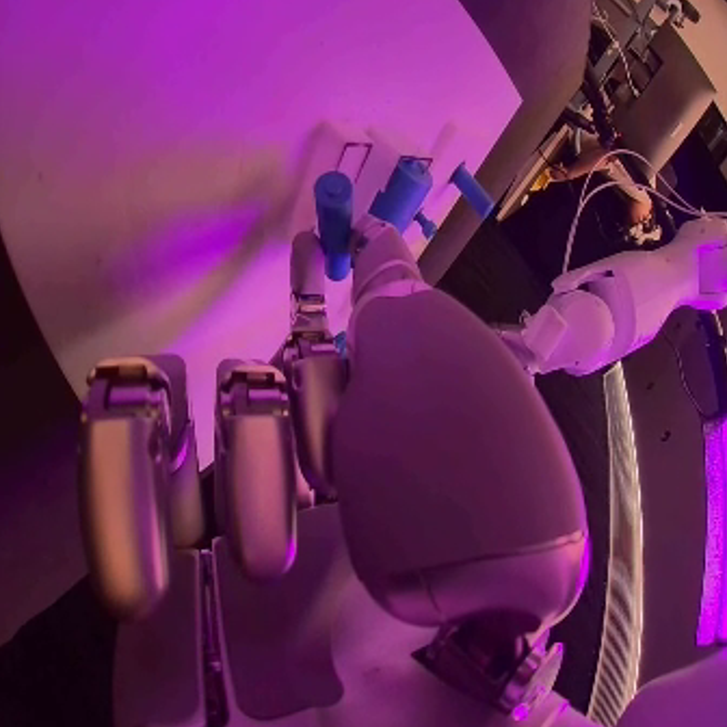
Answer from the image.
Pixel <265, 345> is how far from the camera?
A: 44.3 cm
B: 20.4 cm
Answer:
B: 20.4 cm
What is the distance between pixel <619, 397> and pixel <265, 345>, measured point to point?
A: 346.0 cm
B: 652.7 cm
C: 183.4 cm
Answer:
A: 346.0 cm
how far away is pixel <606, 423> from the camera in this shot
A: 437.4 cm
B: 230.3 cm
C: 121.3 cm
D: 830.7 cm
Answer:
B: 230.3 cm
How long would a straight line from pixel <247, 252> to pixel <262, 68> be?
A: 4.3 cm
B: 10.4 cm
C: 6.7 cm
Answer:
C: 6.7 cm
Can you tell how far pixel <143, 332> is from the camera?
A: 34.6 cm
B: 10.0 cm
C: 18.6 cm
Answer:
B: 10.0 cm
